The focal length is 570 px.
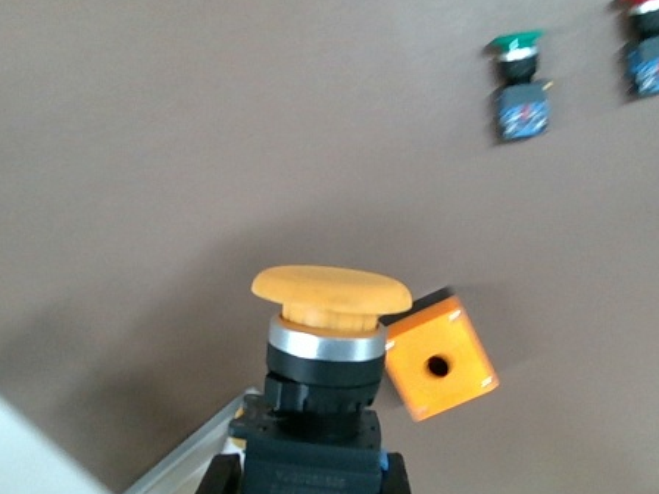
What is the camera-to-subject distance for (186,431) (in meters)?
0.559

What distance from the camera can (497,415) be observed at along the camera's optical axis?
53.3cm

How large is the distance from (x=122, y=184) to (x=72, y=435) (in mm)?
265

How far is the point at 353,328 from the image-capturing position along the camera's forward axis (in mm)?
139

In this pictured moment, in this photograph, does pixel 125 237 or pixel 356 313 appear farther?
pixel 125 237

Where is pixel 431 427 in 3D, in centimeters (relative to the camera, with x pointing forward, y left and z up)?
(54.0, -9.9, -17.4)

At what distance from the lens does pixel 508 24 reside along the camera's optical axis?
0.454 metres

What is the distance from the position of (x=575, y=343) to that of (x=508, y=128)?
210 millimetres

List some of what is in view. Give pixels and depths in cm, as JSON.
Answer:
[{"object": "green-capped button", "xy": [517, 66], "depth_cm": 44.0}, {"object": "orange box", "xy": [442, 362], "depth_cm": 46.8}, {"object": "red-capped button", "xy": [649, 30], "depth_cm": 42.7}, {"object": "yellow button", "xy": [330, 290], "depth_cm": 14.0}]

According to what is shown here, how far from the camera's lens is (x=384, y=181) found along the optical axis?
1.608ft

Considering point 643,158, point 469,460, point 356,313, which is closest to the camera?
point 356,313

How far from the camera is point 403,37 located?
46.3cm

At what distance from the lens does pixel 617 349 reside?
50.9 centimetres

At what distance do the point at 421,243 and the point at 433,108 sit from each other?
0.115 m

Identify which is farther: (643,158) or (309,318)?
(643,158)

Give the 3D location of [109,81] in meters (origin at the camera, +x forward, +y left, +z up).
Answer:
(0.489, 0.185, 0.139)

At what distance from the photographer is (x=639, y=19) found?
0.427 m

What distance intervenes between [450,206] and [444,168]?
33 mm
